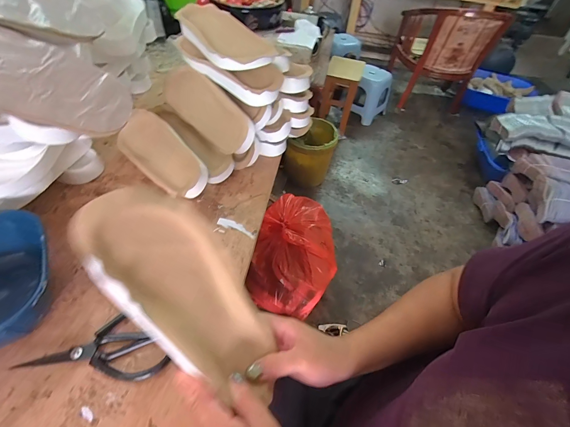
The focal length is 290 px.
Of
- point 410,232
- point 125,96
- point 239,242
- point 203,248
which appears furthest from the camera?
point 410,232

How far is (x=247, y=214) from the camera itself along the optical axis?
51.8cm

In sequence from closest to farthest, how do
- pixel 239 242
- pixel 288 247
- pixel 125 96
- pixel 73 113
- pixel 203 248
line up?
pixel 203 248 < pixel 73 113 < pixel 125 96 < pixel 239 242 < pixel 288 247

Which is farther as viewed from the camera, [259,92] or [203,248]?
[259,92]

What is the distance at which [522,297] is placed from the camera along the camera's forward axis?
0.213 meters

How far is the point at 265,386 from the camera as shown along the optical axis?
29.7cm

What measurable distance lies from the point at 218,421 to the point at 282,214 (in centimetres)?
95.0

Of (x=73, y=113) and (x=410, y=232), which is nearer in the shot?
(x=73, y=113)

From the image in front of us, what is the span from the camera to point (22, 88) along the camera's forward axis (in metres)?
0.319

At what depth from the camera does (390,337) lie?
0.362 m

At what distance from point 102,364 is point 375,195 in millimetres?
1509

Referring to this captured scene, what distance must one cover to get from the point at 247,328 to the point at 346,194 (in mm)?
1380

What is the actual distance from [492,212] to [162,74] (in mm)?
1662

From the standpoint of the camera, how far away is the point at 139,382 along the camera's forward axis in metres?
0.333

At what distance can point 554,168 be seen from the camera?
4.371 feet

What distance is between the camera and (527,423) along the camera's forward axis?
0.164m

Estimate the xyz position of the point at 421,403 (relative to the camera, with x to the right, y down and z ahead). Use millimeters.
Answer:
(100, 139, 210)

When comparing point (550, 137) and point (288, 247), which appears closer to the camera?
point (288, 247)

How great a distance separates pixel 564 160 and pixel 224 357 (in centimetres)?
187.7

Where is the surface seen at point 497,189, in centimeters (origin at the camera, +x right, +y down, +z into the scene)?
(113.3, -12.9, 153.2)

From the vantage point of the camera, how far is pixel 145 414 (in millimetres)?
314

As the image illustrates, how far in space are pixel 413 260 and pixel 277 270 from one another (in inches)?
28.02

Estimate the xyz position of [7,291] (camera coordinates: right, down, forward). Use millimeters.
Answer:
(-373, 105, 387)
